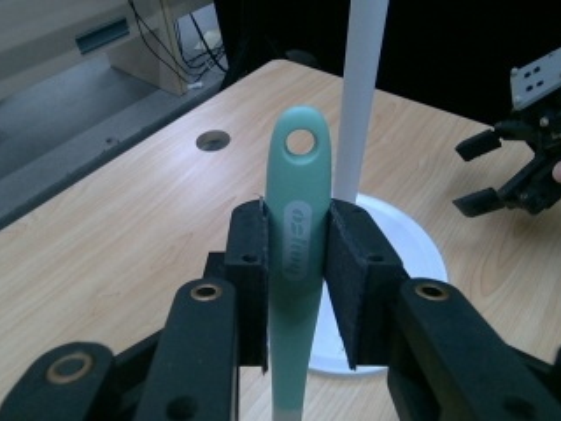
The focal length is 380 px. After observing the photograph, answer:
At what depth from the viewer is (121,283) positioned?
1.251 ft

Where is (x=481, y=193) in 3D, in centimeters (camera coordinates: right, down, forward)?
(18.8, -1.6, 36.8)

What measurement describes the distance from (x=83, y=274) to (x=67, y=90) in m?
1.847

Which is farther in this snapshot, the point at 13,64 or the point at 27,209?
the point at 27,209

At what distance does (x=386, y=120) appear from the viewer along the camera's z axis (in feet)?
1.824

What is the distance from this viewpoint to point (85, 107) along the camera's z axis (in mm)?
1752

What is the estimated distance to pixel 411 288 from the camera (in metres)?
0.074

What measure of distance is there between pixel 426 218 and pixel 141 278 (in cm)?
31.4

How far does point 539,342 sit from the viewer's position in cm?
33.1

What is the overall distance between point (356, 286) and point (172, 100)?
184.1cm

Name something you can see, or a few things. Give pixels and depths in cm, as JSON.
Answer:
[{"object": "pole", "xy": [360, 97], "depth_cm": 23.7}, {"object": "handle", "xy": [298, 202], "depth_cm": 10.4}]

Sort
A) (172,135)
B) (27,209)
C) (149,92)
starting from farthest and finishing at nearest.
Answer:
(149,92) > (27,209) > (172,135)

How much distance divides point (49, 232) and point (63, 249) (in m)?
0.038

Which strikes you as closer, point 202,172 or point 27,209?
point 202,172

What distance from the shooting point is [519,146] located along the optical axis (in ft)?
1.652

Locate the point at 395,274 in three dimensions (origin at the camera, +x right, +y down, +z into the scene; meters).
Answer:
(0.023, 0.013, 0.078)

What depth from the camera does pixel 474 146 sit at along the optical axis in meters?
0.430

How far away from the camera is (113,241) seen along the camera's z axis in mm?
420
